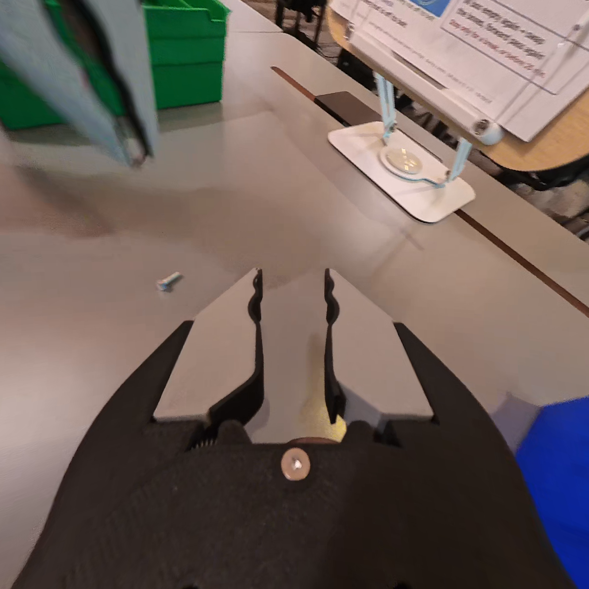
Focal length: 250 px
[request] In this picture, how far from the camera is the point at (382, 296)? In cm, please.
[reply] 26.7 cm.
[request] In this picture, how far from the camera is the point at (486, 209)? In cm, please.
[reply] 39.8 cm.
[request] In this picture, how far from the camera is the point at (549, 145)? In cm, please.
[reply] 21.3 cm.
[request] In this picture, how far from the camera is the point at (353, 69)? In cm, please.
[reply] 207.1 cm.
